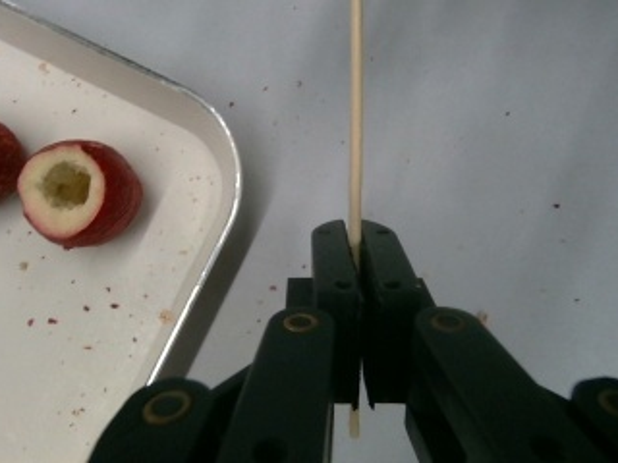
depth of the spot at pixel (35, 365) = 0.129 meters
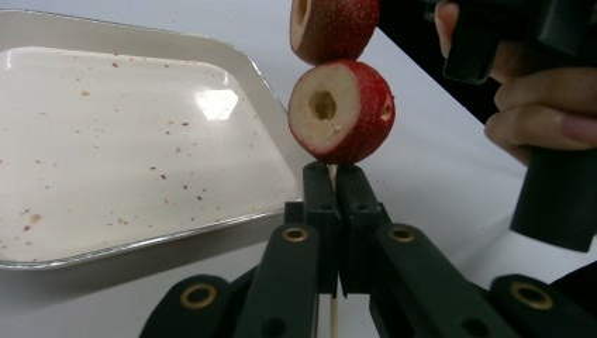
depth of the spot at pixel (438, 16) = 0.131 meters
